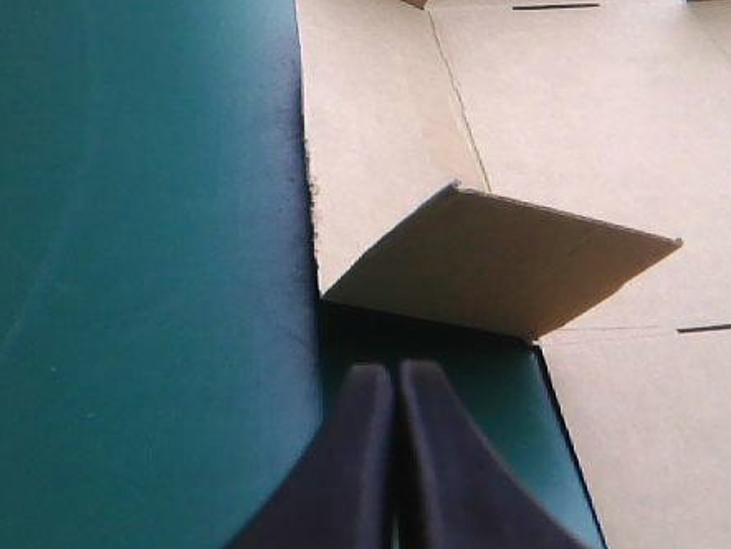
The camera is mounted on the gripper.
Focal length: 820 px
sensor-to-box at column 660, row 184 distance: 40.8 cm
lens-to-pixel column 146, row 453 distance: 30.1 cm
pixel column 470, row 333 range from camera: 34.1 cm
measured depth of pixel column 402, row 500: 10.4 cm
depth reading for pixel column 63, row 311: 34.2 cm
depth at pixel column 68, row 515: 28.6 cm
